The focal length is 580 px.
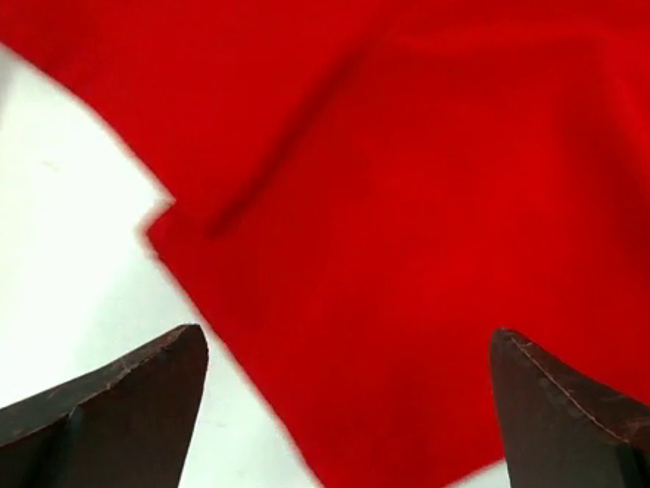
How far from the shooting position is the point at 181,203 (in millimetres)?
269

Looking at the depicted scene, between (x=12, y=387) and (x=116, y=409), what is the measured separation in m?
0.261

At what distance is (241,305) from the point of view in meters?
0.266

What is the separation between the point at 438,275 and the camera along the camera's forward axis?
0.237 metres

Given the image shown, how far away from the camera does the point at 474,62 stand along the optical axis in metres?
0.221

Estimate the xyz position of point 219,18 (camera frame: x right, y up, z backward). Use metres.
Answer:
(-0.043, 0.094, -0.250)

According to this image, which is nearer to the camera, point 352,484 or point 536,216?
point 536,216

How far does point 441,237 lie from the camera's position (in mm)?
234

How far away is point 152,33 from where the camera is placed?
0.854 ft

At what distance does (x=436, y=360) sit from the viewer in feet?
0.794

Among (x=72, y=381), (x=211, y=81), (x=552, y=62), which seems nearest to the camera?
(x=72, y=381)

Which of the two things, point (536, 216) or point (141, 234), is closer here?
point (536, 216)

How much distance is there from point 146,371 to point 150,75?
7.27 inches

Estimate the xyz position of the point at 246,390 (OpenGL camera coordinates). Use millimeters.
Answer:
(-37, -70, -274)

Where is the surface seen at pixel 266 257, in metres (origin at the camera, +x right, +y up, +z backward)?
(-0.025, -0.006, -0.260)

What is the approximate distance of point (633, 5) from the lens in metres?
0.201

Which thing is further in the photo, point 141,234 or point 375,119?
point 141,234

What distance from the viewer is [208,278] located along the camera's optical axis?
0.270 m

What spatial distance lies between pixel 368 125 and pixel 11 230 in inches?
7.63

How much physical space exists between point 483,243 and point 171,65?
0.154 metres

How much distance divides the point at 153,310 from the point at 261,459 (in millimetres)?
89

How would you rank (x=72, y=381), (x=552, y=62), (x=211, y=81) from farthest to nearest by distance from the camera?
(x=211, y=81) → (x=552, y=62) → (x=72, y=381)

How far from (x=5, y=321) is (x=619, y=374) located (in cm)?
30.2
